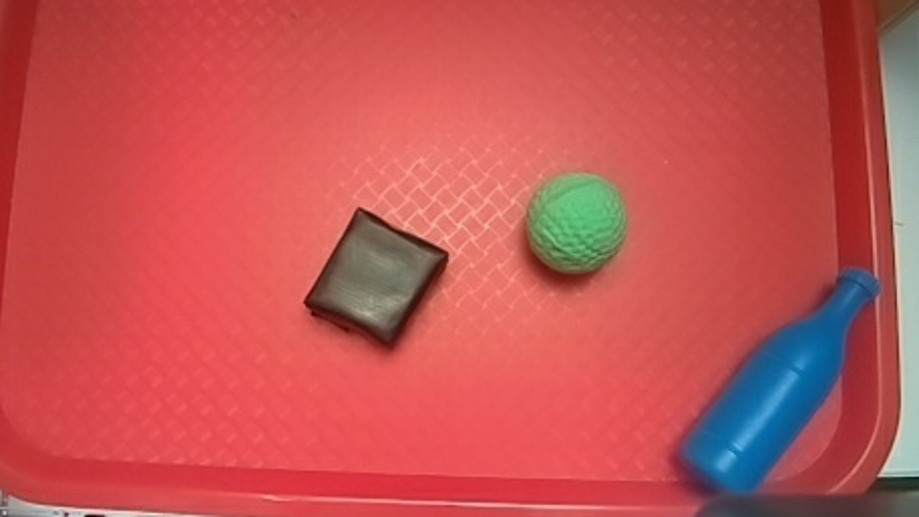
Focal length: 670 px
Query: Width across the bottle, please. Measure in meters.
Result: Roughly 0.034 m.
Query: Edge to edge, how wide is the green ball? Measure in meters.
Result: I'd estimate 0.040 m.
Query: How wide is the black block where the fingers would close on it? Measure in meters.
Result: Around 0.043 m across.
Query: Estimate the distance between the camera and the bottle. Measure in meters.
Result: Estimated at 0.267 m.
